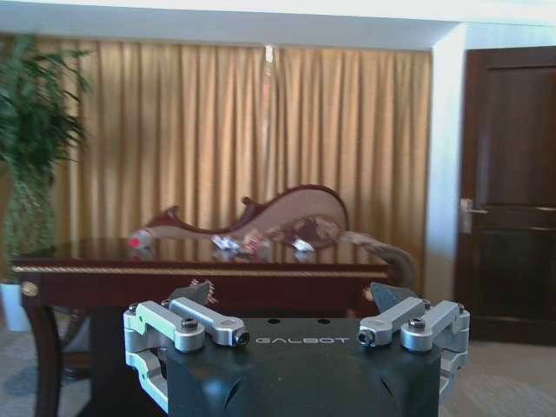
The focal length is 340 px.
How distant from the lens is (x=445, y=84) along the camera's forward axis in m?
2.612

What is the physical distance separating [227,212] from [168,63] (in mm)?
1469

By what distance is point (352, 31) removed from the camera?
2.613 meters

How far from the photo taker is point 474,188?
2.350m

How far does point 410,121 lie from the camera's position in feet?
10.739

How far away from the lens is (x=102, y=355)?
4.842ft

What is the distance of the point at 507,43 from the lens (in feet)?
7.547

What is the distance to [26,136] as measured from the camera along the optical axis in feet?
7.671

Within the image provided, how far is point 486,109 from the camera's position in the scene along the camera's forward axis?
2.325m

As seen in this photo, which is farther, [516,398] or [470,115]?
[470,115]

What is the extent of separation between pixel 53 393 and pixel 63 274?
0.383m

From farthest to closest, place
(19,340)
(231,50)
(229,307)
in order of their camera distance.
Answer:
(231,50) > (19,340) > (229,307)

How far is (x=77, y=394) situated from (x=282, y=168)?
2.289m

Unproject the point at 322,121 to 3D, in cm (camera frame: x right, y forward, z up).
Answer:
(46.6, 325.2, 85.3)

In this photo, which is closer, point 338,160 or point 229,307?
point 229,307

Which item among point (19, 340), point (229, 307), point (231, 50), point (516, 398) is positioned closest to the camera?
point (229, 307)

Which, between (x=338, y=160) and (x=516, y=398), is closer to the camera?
(x=516, y=398)

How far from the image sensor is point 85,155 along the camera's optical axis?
311.3 cm

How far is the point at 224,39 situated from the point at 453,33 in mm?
1784

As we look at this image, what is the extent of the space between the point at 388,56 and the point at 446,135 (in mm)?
1128

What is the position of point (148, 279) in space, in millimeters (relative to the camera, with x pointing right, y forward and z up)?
(-392, 1065, -217)

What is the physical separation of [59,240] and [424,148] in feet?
11.467

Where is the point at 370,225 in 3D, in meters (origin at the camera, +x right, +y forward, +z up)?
(0.935, 3.297, -0.147)
